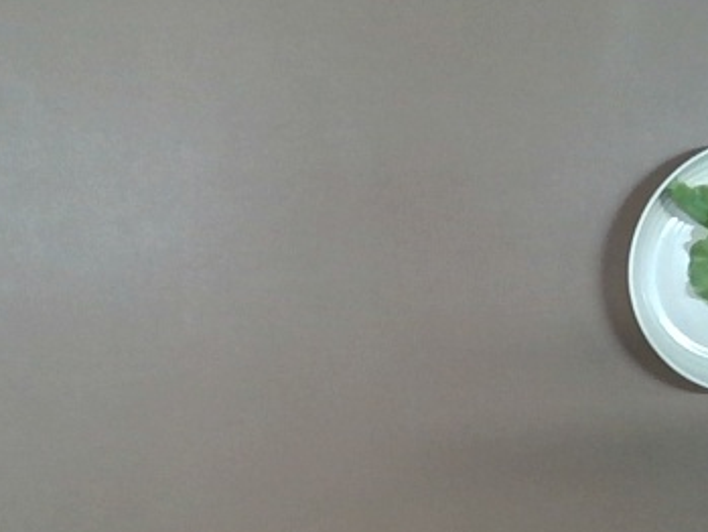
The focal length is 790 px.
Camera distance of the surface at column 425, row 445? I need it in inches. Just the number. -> 25
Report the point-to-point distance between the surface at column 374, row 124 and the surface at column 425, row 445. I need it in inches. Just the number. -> 10
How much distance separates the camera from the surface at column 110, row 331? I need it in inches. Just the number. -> 24
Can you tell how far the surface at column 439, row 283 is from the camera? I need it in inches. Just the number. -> 25
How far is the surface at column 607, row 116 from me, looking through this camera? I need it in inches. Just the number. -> 25
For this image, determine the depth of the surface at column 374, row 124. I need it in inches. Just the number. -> 25
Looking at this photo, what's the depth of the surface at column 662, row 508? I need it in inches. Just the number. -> 25
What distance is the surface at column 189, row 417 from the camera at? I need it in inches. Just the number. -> 25
